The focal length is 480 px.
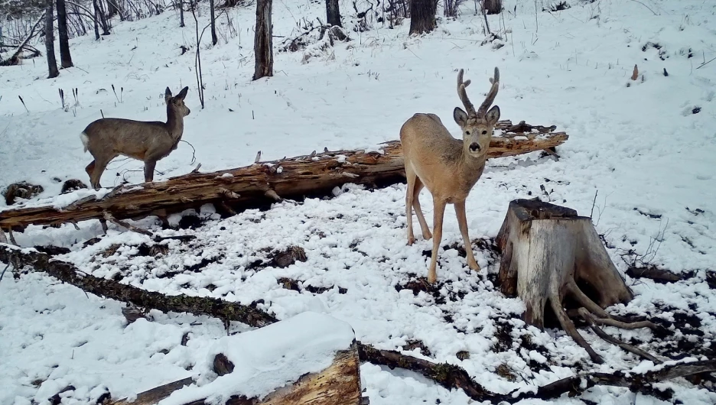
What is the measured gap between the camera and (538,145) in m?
7.03

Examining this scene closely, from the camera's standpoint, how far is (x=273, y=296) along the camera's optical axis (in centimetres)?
418

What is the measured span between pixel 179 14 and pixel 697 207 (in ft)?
80.0

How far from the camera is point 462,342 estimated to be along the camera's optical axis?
3.57 meters

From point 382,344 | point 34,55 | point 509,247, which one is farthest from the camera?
point 34,55

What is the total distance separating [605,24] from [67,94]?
14.0 meters

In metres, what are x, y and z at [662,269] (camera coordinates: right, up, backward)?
(2.78, -0.61, -4.37)

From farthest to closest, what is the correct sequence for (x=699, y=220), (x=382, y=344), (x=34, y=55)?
(x=34, y=55)
(x=699, y=220)
(x=382, y=344)

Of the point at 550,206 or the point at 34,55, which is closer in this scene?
the point at 550,206

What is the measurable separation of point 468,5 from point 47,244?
1503 cm

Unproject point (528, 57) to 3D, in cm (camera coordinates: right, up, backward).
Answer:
(382, 325, -1075)

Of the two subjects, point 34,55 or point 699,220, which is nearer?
point 699,220

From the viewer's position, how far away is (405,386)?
309cm

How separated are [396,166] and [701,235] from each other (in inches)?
141

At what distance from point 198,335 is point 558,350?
2.71m

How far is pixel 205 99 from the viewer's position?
431 inches

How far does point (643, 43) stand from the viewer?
9.94 metres

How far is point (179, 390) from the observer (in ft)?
5.84

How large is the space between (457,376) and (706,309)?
2269 mm

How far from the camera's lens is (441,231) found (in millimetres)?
4676

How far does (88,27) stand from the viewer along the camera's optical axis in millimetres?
26312

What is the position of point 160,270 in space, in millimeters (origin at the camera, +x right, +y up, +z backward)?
(-1944, -666, -4707)
